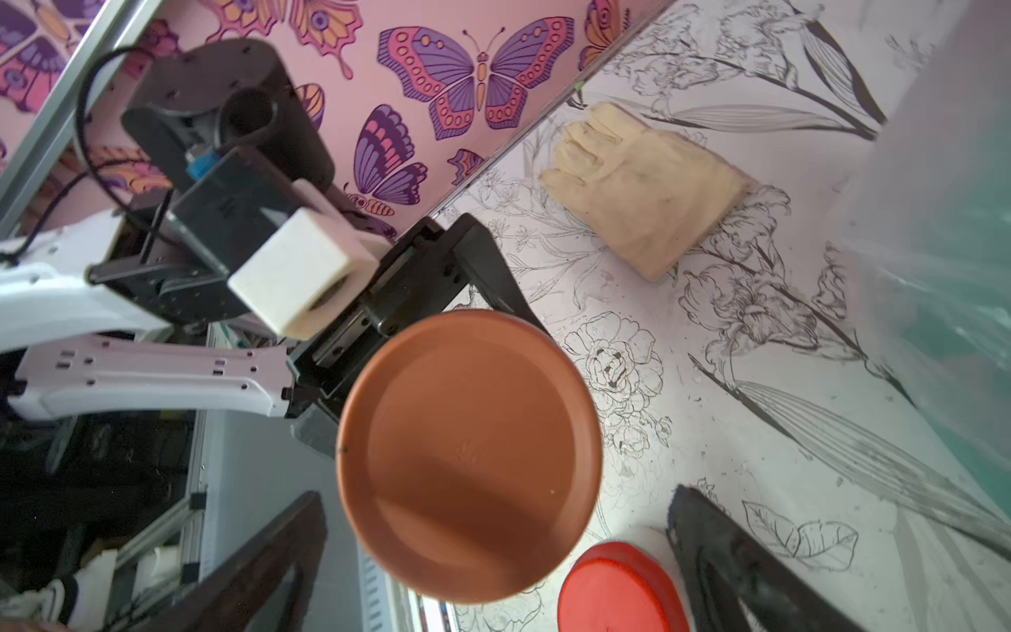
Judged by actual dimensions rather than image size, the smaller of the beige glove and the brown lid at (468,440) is the brown lid.
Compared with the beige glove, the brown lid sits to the left in the photo.
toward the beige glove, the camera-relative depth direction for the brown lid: farther
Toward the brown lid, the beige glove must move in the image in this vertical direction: down.
